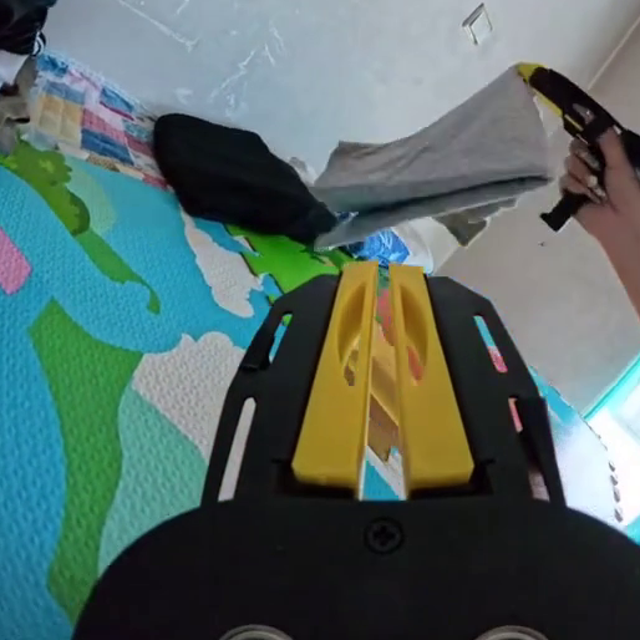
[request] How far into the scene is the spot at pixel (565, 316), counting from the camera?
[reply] 1.519 meters.
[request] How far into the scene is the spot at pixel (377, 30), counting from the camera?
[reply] 0.655 meters.
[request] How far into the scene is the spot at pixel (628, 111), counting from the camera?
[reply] 1.199 meters.
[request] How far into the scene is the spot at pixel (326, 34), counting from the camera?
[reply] 0.617 meters.
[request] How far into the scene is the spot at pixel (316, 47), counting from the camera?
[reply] 0.638 meters.
